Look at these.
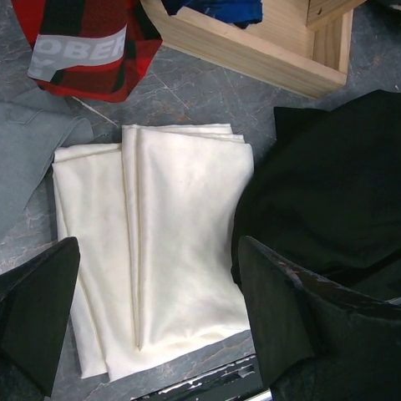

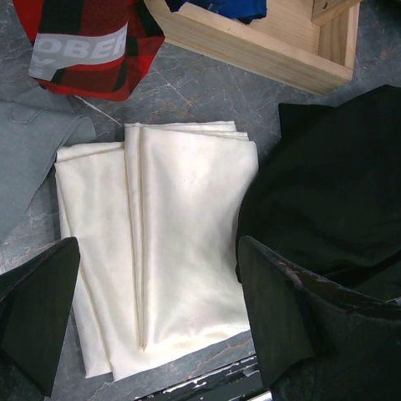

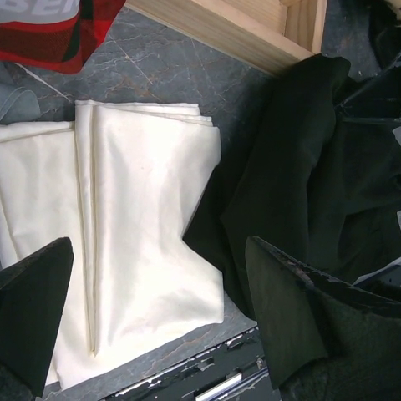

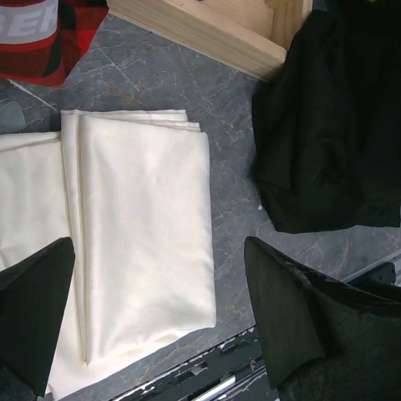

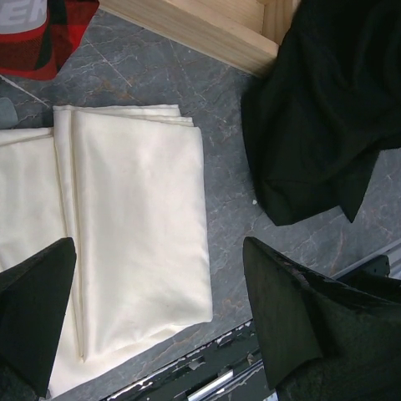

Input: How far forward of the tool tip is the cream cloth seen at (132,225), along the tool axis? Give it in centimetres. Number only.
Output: 10.4
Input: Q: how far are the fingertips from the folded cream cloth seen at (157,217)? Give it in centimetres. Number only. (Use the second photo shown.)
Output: 18.7
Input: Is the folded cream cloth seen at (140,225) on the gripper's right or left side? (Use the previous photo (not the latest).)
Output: left
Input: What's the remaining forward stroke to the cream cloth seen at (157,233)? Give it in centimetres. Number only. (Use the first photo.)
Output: 11.0
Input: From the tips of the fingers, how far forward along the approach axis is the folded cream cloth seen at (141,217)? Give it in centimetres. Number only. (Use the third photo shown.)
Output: 10.8
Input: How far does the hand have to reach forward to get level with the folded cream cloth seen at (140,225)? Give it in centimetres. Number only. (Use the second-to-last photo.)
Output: 10.5
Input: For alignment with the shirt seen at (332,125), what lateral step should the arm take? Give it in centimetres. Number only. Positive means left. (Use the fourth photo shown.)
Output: -21.2
